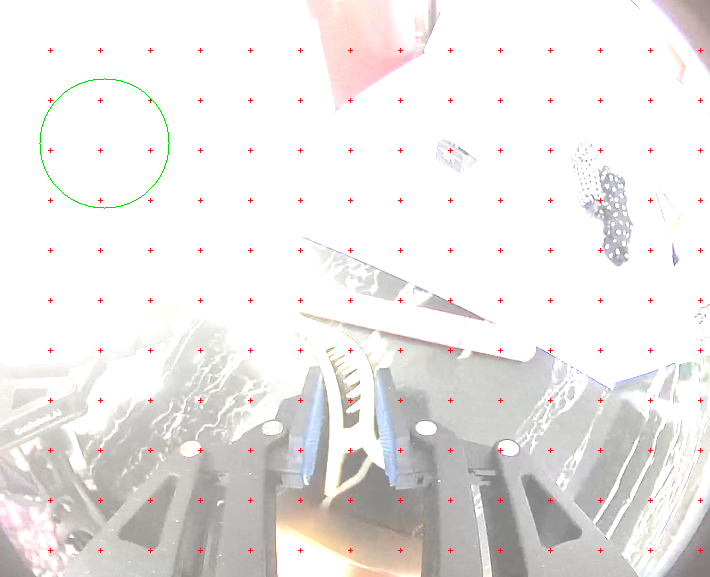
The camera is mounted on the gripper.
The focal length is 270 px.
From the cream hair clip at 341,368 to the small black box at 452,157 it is 16 centimeters.
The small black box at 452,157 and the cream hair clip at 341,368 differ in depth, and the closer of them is the cream hair clip.
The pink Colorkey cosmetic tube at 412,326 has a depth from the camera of 12 centimeters.
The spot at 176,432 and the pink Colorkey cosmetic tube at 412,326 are 15 centimeters apart.
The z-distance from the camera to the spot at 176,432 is 13 centimeters.
